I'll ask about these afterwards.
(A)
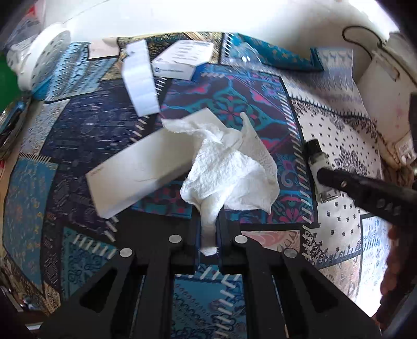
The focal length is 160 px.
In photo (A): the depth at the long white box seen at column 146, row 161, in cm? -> 13.5
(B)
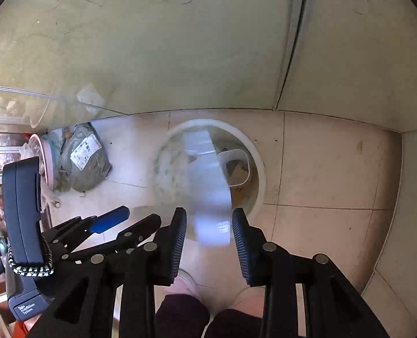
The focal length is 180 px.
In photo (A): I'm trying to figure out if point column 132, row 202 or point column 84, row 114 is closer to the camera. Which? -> point column 132, row 202
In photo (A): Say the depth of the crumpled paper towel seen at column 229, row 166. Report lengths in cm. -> 10.8
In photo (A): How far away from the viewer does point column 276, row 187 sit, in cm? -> 13.3
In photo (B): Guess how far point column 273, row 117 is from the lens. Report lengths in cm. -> 31.2
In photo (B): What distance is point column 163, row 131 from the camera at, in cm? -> 39.7
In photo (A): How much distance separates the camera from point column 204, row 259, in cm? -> 11.8
